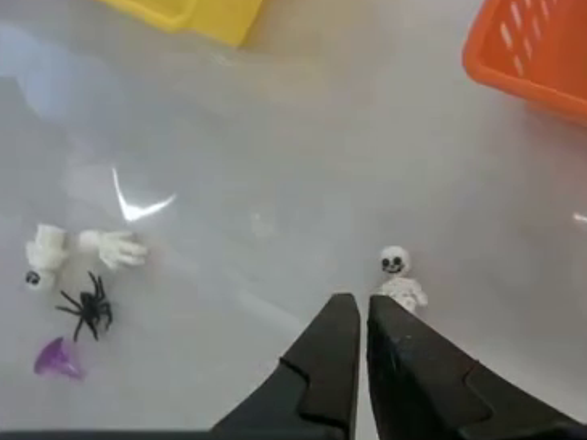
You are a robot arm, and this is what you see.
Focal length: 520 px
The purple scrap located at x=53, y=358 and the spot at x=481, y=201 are twenty-three centimetres apart.
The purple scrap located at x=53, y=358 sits twenty-eight centimetres from the camera.
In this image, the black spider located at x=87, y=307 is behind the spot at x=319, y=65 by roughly four centimetres.
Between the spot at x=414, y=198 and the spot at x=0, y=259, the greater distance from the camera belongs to the spot at x=0, y=259.
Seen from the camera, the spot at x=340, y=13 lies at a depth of twenty-three centimetres.
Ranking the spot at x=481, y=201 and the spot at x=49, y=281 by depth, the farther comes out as the spot at x=49, y=281.
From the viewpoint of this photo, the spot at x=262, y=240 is twenty-four centimetres away.
